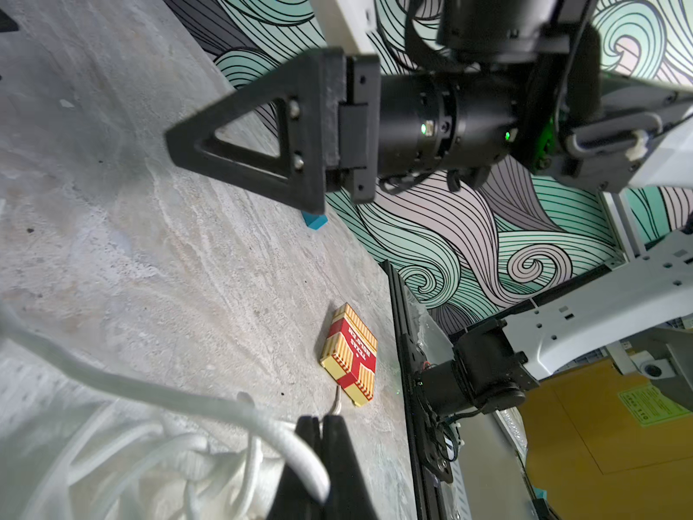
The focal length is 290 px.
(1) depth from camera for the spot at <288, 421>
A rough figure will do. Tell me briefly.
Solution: 22 cm from the camera.
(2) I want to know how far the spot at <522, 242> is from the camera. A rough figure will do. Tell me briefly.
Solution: 69 cm or so.
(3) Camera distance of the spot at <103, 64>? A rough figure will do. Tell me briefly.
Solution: Somewhere near 25 cm.
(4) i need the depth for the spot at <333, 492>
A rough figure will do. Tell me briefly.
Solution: Close to 6 cm.
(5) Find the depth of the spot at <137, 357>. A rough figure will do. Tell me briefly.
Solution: Roughly 16 cm.
